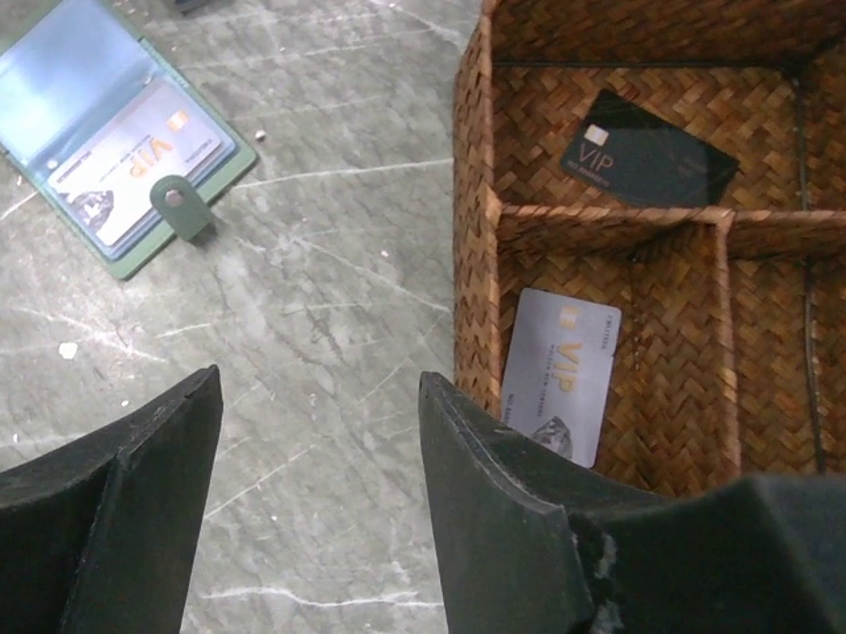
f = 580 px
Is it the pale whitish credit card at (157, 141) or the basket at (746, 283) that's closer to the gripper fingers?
That's the pale whitish credit card.
